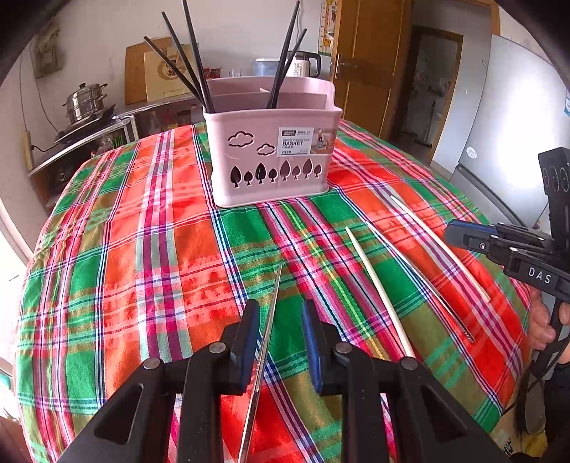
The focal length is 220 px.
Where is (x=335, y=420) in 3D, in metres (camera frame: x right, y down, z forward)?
(0.035, 0.113, 0.108)

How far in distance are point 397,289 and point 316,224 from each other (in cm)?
10.6

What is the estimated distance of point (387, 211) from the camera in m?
0.26

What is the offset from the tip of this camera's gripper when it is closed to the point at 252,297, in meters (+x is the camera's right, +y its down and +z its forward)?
(-0.023, 0.004, 0.039)

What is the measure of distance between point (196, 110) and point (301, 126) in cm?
132.1

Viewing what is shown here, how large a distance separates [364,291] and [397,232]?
0.10 m

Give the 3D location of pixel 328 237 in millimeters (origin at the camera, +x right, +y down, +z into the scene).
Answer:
(47, -12, 218)

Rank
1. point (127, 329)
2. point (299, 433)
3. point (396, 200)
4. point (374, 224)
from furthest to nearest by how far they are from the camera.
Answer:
1. point (396, 200)
2. point (374, 224)
3. point (127, 329)
4. point (299, 433)

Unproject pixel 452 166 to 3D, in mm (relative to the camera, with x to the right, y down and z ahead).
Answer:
(2155, -1047, 1998)

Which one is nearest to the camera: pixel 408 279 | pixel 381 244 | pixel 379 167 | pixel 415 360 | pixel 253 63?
pixel 415 360

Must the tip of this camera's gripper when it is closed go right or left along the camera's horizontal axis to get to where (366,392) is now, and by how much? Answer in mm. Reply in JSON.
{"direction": "right", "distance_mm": 26}

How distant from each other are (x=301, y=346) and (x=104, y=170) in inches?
18.44

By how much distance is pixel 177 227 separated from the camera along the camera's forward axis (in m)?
0.21

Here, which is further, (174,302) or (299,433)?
(174,302)

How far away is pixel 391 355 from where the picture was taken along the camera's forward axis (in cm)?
14.0

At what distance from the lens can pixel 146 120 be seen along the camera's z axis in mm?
979

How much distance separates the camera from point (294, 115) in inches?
7.35

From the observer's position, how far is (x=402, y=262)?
0.667ft

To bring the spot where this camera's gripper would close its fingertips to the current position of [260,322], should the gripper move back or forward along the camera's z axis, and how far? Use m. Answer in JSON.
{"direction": "forward", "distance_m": 0.025}

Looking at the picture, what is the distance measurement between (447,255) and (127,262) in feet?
1.18

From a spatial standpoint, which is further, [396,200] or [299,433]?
[396,200]

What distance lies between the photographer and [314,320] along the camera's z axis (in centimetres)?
9.7

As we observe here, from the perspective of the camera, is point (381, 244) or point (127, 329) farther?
point (381, 244)

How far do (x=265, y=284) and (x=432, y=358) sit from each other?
15.9cm

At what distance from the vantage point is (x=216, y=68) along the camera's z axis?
1031 millimetres

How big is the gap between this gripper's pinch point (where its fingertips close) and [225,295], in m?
0.06

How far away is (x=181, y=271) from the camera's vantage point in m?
0.18
